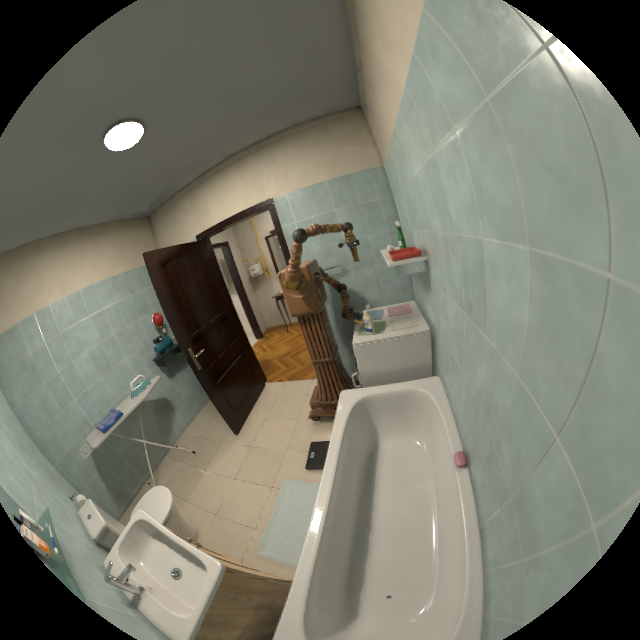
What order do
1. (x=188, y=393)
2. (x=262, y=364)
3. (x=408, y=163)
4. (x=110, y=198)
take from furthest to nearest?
(x=262, y=364) → (x=188, y=393) → (x=110, y=198) → (x=408, y=163)

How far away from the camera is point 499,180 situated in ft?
0.921

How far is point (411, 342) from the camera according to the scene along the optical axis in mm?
1432

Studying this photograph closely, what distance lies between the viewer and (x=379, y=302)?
6.859ft

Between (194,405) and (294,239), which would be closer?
(294,239)

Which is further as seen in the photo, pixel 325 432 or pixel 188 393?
pixel 188 393

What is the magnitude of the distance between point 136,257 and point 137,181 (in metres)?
1.068

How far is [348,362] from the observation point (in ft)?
8.006

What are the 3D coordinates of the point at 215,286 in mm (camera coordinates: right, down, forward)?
(-1160, -372, 2262)

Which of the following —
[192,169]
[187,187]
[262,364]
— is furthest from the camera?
[262,364]

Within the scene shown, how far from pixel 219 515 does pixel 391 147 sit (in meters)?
2.943

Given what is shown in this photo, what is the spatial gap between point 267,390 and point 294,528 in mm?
1873

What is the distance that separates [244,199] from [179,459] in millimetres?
2907

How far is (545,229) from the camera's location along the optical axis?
20.4cm

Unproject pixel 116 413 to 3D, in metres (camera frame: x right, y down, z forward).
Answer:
(-1.774, 0.815, 1.231)

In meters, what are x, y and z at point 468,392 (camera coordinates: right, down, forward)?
(0.629, 0.307, 0.760)

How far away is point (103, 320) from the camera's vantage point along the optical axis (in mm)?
1542

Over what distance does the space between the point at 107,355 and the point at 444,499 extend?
3026 millimetres

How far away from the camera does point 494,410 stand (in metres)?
0.500

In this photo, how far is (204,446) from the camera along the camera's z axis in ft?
6.474

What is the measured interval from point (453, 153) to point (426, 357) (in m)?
1.329

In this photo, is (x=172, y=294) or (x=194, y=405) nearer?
(x=172, y=294)

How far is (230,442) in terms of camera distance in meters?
1.986
